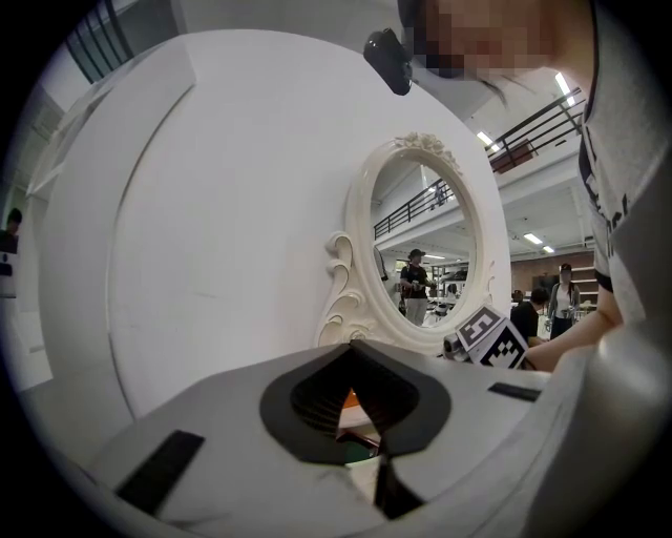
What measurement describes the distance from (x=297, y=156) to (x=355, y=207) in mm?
215

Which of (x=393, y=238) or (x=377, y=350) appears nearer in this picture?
(x=377, y=350)

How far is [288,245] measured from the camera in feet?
1.115

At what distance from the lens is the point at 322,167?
36.5cm

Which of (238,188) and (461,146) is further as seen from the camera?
(461,146)

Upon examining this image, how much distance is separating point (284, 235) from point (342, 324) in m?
0.236

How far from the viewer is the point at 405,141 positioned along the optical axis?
38.3 cm

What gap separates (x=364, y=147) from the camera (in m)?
0.389

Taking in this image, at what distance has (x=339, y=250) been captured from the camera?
0.344 meters

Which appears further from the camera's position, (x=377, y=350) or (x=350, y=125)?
(x=350, y=125)

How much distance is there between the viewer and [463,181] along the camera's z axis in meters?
0.451

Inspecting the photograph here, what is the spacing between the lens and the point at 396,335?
35.5cm

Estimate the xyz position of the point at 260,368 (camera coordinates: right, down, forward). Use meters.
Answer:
(-0.041, 0.051, 0.068)

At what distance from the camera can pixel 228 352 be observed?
11.67 inches

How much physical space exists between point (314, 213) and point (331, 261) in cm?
12.0

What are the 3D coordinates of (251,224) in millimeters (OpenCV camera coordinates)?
(-205, -100, 324)

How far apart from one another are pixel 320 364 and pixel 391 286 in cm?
31.8
